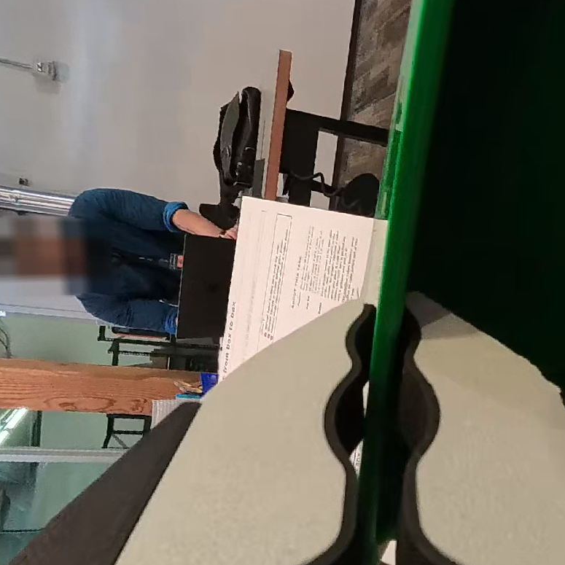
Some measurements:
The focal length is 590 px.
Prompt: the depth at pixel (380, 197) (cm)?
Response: The depth is 15.7 cm.

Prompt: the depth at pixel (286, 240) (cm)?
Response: The depth is 57.6 cm.

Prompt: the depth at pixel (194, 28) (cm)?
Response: The depth is 452.2 cm.

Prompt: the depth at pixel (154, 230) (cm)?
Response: The depth is 238.6 cm.

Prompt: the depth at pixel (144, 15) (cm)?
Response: The depth is 447.7 cm.

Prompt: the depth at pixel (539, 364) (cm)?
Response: The depth is 20.5 cm.

